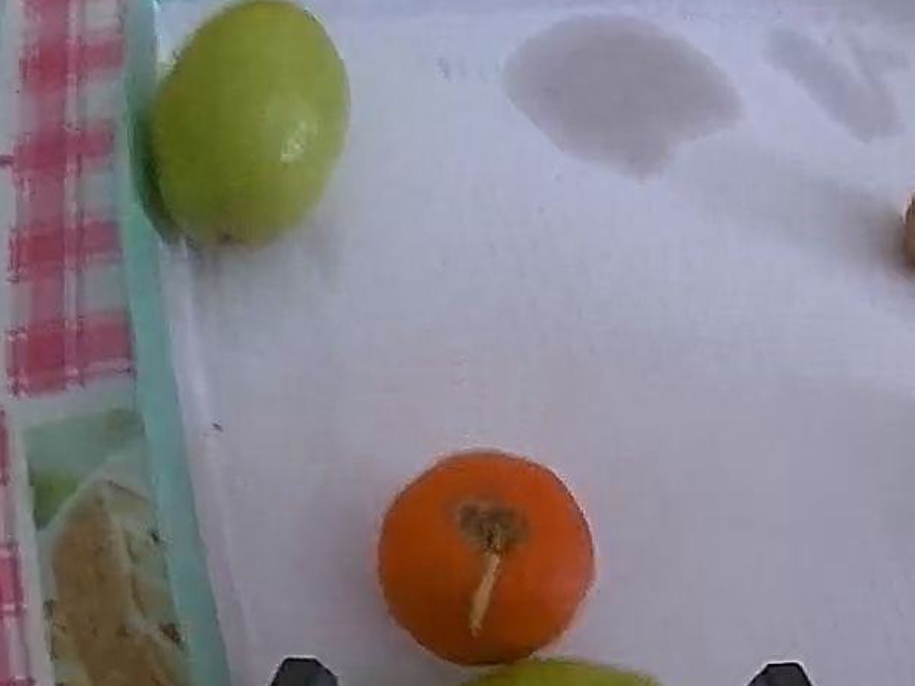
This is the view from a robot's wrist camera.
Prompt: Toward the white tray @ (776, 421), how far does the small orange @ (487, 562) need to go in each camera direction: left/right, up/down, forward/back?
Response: 5.9 cm to the right, 2.2 cm up and 5.4 cm forward

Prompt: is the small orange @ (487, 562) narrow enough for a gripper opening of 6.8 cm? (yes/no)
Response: yes

